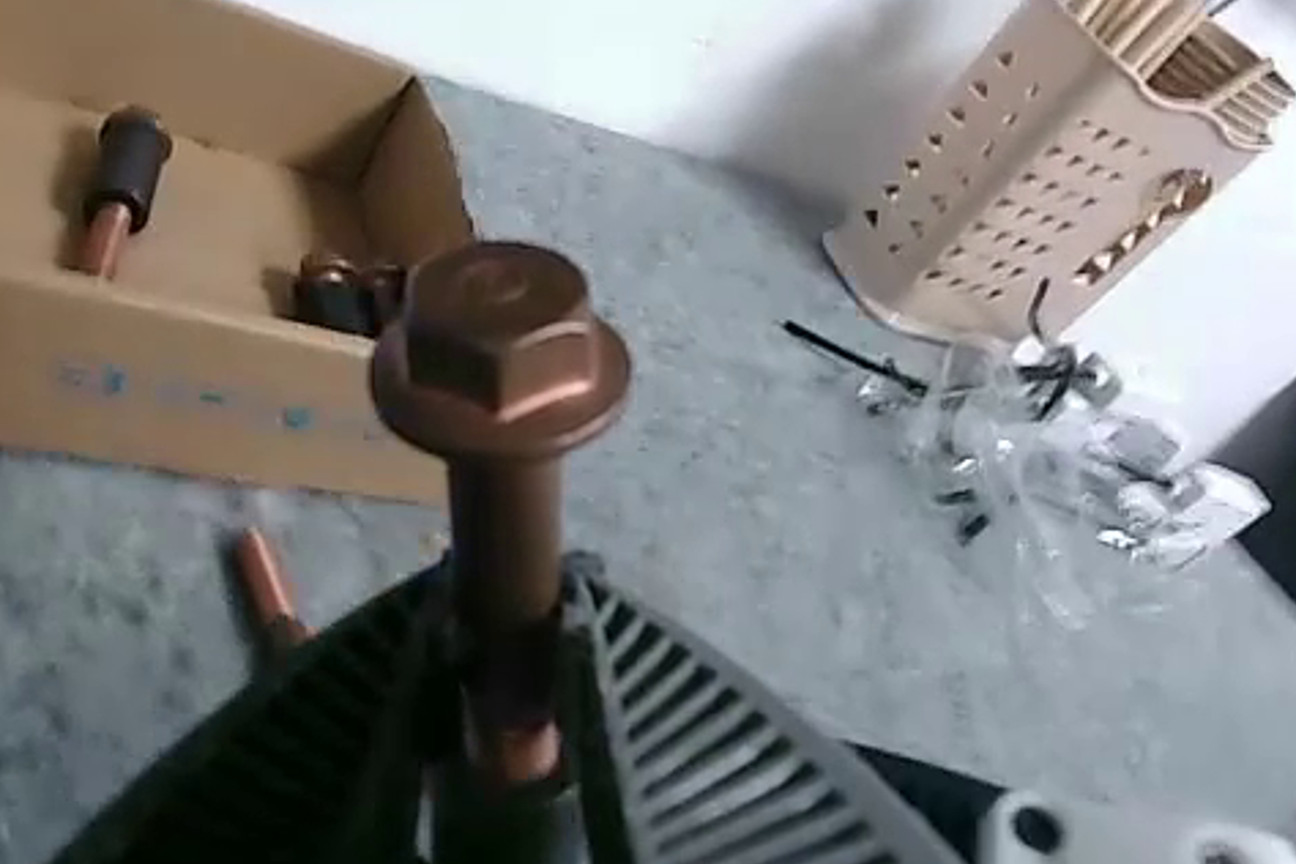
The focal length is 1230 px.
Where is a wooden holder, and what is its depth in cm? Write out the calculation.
Location: (1073, 132)
Opposite edges: (873, 316), (1208, 17)
Size in pixels = sqrt((1208 - 873)**2 + (316 - 17)**2) = 449 px
Actual size ~ 20.7 cm
Depth = focal length * actual size / size in pixels = 1230 * 20.7 / 449 = 56.7 cm
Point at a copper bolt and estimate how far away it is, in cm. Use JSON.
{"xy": [496, 378], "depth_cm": 9.3}
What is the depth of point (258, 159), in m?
0.415
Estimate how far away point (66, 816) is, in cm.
22.9
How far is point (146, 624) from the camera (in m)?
0.267
